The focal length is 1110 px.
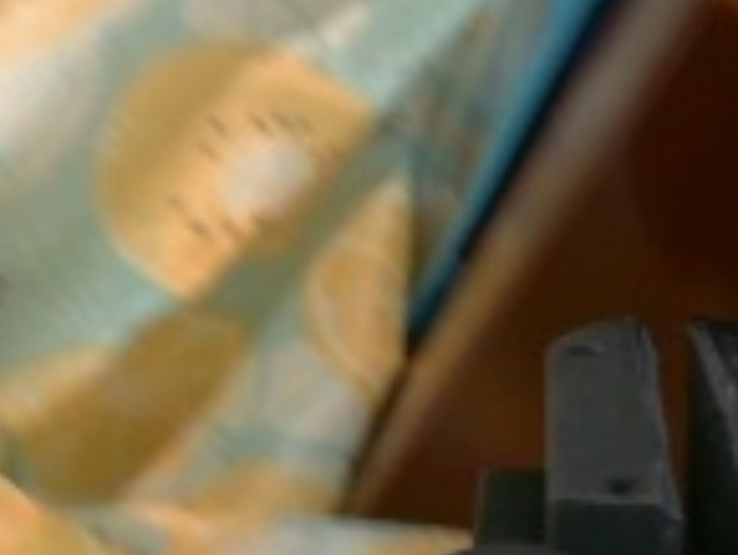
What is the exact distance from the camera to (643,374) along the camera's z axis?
0.094m

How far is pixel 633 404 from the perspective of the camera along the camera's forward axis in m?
0.089

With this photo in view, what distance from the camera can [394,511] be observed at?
0.579 feet

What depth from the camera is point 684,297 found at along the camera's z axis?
126mm

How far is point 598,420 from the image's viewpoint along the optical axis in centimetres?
8.7
